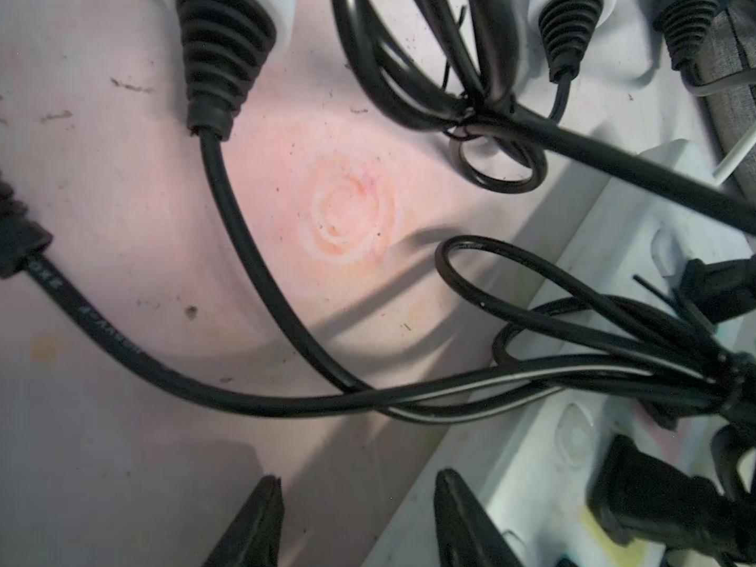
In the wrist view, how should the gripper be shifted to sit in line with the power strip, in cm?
right by 4.5 centimetres, up by 0.7 centimetres
